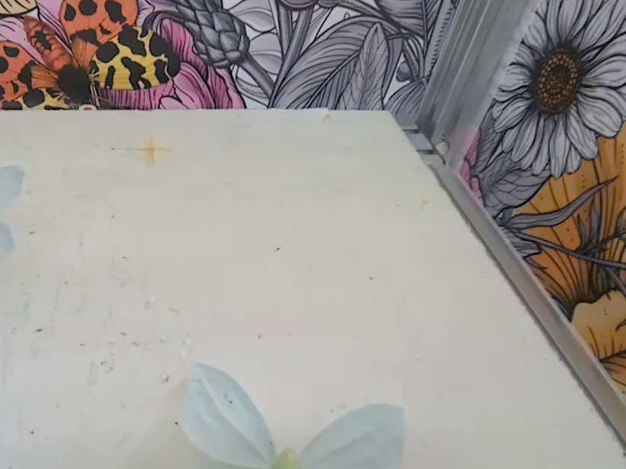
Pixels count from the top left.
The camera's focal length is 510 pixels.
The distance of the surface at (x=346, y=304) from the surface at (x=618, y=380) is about 7.6 inches.
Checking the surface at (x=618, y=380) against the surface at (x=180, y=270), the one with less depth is the surface at (x=180, y=270).
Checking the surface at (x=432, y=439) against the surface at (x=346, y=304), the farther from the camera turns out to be the surface at (x=346, y=304).
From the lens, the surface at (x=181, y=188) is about 12.8 inches away.
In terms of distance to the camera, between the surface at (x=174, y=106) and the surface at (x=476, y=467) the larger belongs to the surface at (x=174, y=106).
